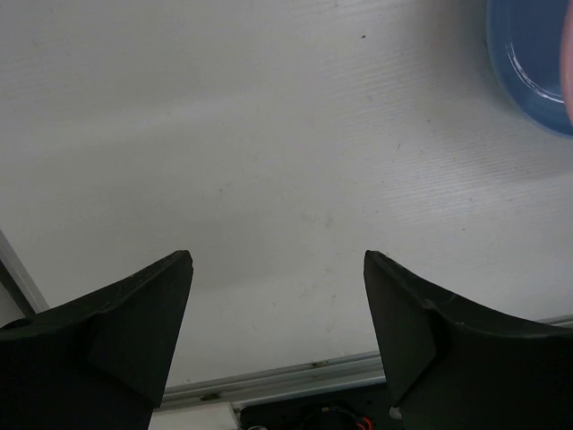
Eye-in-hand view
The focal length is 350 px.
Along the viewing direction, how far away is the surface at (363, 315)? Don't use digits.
Fourteen inches
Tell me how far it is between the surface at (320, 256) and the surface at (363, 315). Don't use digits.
Three inches
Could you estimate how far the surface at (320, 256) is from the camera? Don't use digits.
Thirteen inches
